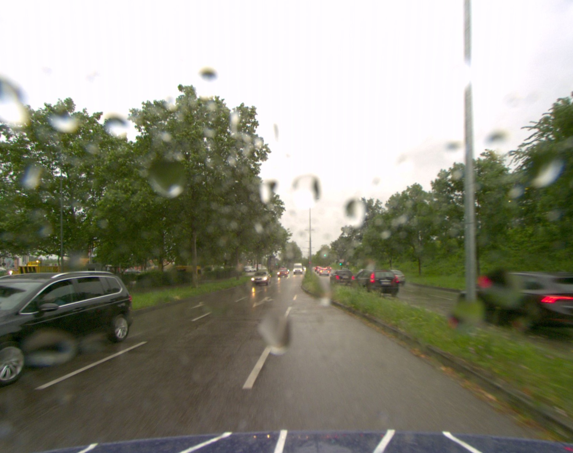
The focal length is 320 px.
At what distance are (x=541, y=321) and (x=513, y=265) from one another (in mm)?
26240

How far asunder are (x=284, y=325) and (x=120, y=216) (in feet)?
48.2

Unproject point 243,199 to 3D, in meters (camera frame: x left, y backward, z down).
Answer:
(3.31, -24.87, -1.94)

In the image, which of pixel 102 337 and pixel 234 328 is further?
pixel 234 328

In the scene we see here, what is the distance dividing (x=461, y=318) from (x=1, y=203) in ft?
92.2

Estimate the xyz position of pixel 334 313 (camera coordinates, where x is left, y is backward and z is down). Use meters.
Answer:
(-1.81, -11.64, 3.29)

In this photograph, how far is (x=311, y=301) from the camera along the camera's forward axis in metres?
15.8

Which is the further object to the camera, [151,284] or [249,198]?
[151,284]

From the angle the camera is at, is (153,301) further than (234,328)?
Yes

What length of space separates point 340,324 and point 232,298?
414 inches

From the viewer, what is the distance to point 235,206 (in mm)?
24973

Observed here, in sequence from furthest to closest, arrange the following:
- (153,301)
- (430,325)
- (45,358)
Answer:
(153,301) → (430,325) → (45,358)

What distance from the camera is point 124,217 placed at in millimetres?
21706

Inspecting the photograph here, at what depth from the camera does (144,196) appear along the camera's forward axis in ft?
65.4

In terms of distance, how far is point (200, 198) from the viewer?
80.9 ft

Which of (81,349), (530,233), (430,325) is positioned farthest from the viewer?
(530,233)

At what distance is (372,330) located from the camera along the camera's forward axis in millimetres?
8077

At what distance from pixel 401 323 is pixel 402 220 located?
35889mm

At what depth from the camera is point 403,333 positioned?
6632 mm

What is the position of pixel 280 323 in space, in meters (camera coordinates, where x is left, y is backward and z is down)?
(0.18, -9.45, 2.98)

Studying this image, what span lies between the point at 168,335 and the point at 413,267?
54.5 meters

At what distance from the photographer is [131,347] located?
710 centimetres

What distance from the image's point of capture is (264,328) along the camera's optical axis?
8806mm
